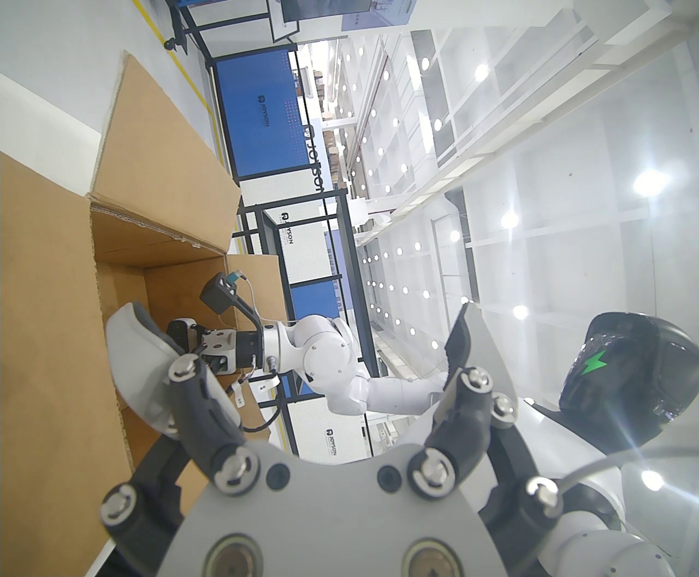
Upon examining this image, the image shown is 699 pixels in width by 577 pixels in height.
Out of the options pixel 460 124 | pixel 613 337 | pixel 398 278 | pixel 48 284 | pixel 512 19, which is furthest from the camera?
pixel 398 278

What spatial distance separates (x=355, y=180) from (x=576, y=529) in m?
6.897

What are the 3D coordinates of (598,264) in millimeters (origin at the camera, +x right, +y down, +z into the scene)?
(3581, -385, 3323)

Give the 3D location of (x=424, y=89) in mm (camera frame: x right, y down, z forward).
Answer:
(1666, -3769, 4665)

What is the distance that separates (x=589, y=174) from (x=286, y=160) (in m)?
4.081

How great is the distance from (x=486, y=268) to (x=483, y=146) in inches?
80.67

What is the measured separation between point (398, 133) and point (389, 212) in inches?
67.17

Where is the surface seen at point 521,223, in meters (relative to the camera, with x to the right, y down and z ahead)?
(3.022, -1.125, 4.095)

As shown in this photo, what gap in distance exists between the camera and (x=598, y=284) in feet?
11.015

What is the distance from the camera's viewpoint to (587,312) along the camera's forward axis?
351.1 cm

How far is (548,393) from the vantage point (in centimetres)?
405.9

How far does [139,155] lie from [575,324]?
5.053 metres

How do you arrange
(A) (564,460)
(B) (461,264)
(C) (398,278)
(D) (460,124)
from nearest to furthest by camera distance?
(A) (564,460), (D) (460,124), (B) (461,264), (C) (398,278)

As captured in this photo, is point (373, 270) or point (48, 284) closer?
point (48, 284)

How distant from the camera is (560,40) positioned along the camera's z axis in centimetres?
296.0

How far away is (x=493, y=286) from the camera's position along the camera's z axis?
464.0 cm

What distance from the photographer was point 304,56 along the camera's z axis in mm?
3519

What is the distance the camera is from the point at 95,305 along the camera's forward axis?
176mm

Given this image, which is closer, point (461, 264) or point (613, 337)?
point (613, 337)

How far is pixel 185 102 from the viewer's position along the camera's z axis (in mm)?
2287

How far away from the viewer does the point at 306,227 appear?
3219 millimetres

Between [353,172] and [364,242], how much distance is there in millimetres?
1749

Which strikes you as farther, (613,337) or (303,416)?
(303,416)
